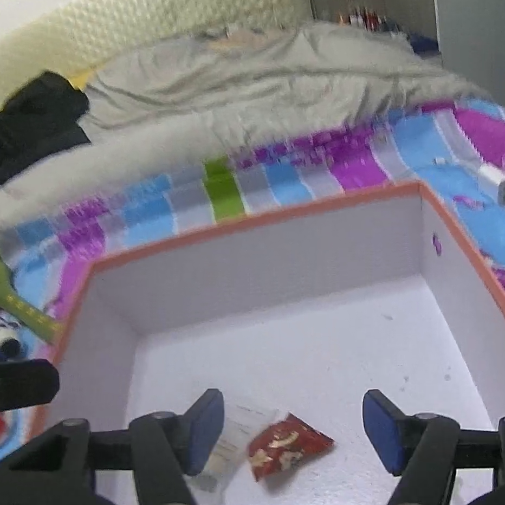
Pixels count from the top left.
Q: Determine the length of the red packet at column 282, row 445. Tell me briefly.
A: 56 millimetres or so.
